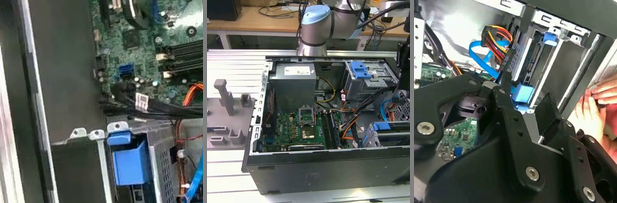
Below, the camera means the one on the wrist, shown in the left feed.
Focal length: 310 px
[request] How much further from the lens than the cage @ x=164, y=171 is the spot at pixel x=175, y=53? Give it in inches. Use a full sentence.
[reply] Compared with the cage @ x=164, y=171, the spot at pixel x=175, y=53 is farther from the lens by 3.7 inches.
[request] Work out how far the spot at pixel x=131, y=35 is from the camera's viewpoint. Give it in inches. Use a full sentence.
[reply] The depth of the spot at pixel x=131, y=35 is 14.9 inches.
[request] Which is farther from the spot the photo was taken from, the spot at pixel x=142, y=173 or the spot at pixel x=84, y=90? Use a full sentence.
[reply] Between the spot at pixel x=142, y=173 and the spot at pixel x=84, y=90, the more distant from the lens is the spot at pixel x=84, y=90.
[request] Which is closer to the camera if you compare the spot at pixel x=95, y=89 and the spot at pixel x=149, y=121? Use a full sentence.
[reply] Comparing how far the spot at pixel x=95, y=89 and the spot at pixel x=149, y=121 are from the camera, the nearer is the spot at pixel x=149, y=121.
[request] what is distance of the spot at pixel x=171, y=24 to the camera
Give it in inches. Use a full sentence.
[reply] The spot at pixel x=171, y=24 appears at a camera distance of 14.1 inches.
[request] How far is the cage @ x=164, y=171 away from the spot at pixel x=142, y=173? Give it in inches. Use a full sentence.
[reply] The direct distance between the cage @ x=164, y=171 and the spot at pixel x=142, y=173 works out to 1.4 inches.
